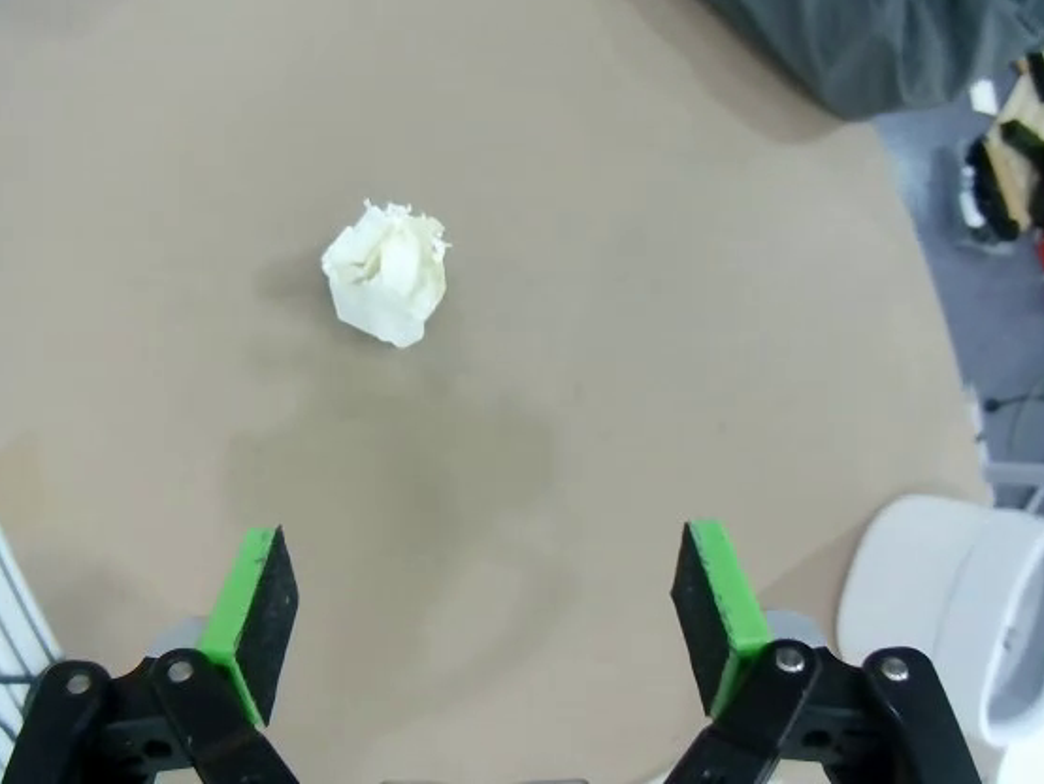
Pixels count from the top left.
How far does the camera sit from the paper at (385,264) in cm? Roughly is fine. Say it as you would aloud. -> Twenty-nine centimetres.
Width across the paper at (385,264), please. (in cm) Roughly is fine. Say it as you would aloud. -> Five centimetres.
